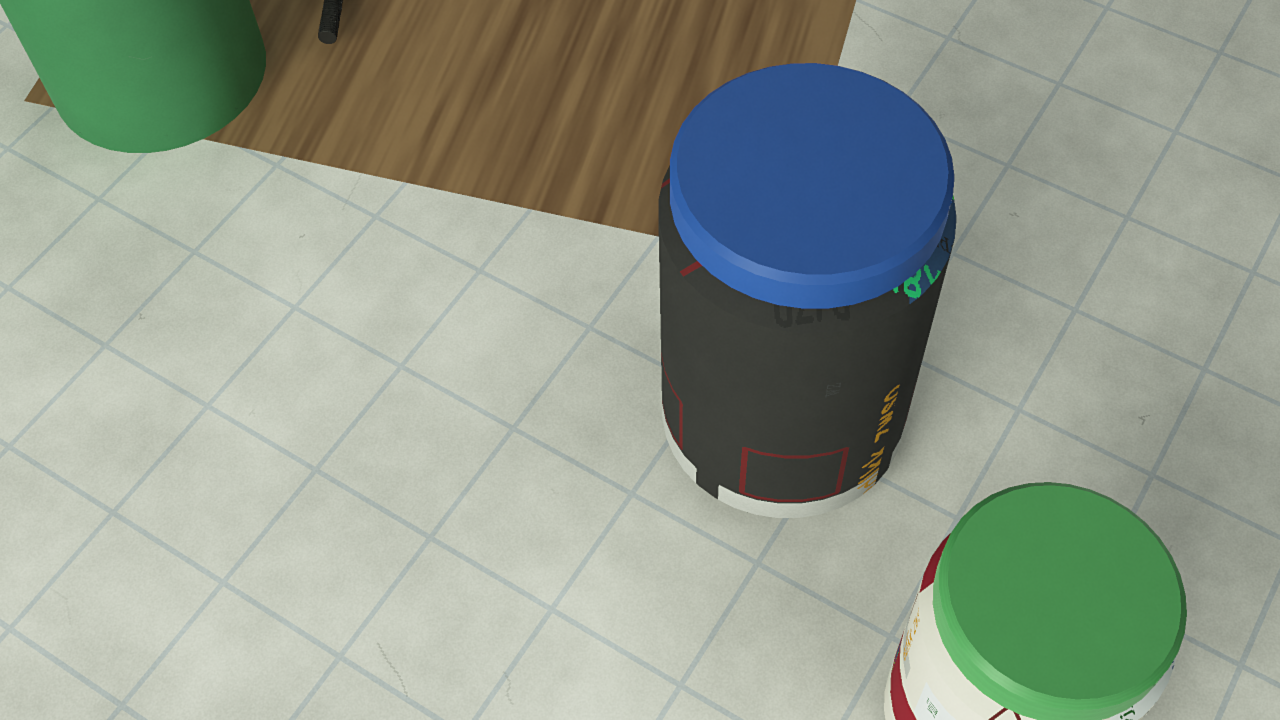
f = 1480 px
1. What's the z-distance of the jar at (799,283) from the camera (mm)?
386 mm
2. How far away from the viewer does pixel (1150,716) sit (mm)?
465 mm
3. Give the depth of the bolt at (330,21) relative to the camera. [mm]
614 mm
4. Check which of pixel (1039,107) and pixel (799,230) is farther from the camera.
Pixel (1039,107)
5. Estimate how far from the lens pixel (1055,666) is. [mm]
366 mm
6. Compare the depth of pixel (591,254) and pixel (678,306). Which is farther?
Pixel (591,254)
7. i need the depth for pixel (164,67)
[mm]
560 mm
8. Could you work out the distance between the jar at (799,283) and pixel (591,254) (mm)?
189 mm
